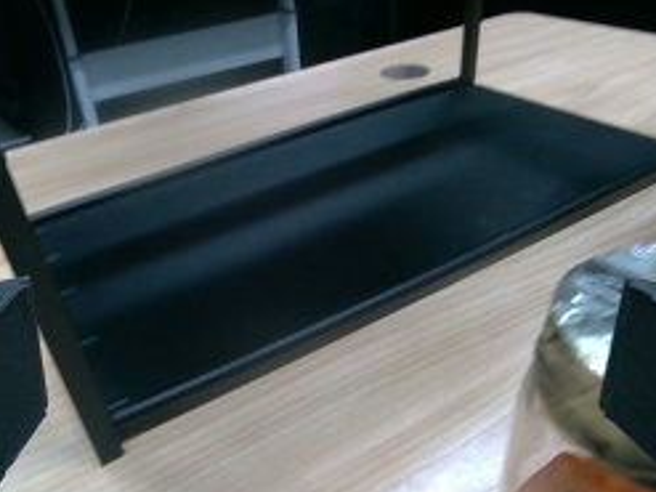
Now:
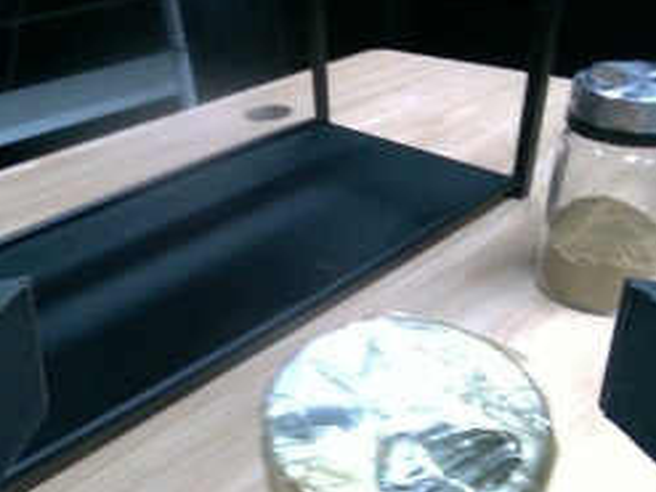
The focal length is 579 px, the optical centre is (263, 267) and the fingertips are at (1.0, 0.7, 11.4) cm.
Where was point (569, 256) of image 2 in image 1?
out of view
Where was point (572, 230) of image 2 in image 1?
out of view
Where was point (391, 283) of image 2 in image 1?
[554, 245]
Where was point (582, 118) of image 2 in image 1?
out of view
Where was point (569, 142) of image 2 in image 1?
out of view
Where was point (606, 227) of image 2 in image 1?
out of view
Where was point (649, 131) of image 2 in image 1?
out of view
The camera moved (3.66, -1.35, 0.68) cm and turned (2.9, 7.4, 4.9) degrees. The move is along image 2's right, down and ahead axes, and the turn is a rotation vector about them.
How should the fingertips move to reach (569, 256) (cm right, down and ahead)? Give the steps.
In image 1: out of view, so can't triangulate
Estimated depth ≈ 23.2 cm
Right of the camera = (x - centre x) * depth / focal length = (569 - 263) * 23.2 / 579 = 12.3 cm
Down from the camera = (y - centre y) * depth / focal length = (256 - 267) * 23.2 / 579 = -0.4 cm
Offset = (right, down, depth) - fingertips = (12.3, -0.4, 23.2) - (1.0, 0.7, 11.4) = (11.3, -1.1, 11.8) cm
Between the fingers? no
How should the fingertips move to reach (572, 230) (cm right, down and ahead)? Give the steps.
In image 1: out of view, so can't triangulate
Estimated depth ≈ 22.8 cm
Right of the camera = (x - centre x) * depth / focal length = (572 - 263) * 22.8 / 579 = 12.2 cm
Down from the camera = (y - centre y) * depth / focal length = (230 - 267) * 22.8 / 579 = -1.5 cm
Offset = (right, down, depth) - fingertips = (12.2, -1.5, 22.8) - (1.0, 0.7, 11.4) = (11.2, -2.2, 11.4) cm
Between the fingers? no
